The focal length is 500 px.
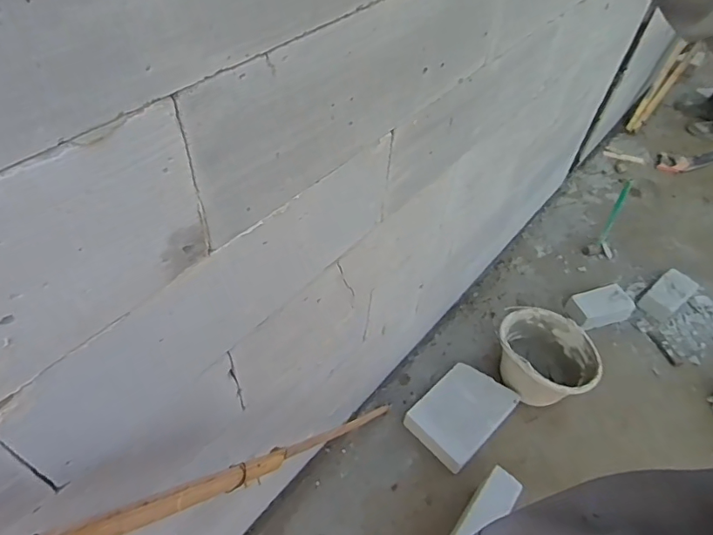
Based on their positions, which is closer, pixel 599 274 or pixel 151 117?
pixel 151 117

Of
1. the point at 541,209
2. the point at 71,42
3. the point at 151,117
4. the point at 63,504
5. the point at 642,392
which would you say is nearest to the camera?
the point at 71,42

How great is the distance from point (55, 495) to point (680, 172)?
2800 mm

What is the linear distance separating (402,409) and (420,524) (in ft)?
1.052

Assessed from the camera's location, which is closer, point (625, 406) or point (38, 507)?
point (38, 507)

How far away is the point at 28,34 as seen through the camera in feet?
0.969

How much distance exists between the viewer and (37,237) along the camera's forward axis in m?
0.376

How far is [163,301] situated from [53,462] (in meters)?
0.215

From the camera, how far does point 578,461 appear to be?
1.528 metres

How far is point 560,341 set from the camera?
1612 mm

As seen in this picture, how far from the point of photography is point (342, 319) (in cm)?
100.1

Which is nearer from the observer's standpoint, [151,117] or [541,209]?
[151,117]

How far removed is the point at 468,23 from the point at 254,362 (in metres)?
0.621

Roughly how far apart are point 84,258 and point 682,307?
6.486 feet

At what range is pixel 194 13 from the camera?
376 mm

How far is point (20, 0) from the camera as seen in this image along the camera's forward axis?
28.3cm

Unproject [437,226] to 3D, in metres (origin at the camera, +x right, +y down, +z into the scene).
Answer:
(0.191, -0.099, 1.175)

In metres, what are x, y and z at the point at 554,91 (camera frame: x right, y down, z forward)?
(0.545, -0.485, 1.372)

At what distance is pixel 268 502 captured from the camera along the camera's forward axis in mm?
1320

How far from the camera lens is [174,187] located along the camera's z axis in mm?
460

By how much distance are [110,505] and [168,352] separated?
0.243 meters

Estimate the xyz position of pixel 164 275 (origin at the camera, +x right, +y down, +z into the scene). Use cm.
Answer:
(-20.3, 0.8, 51.7)

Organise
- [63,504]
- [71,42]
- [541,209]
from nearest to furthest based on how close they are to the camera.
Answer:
1. [71,42]
2. [63,504]
3. [541,209]
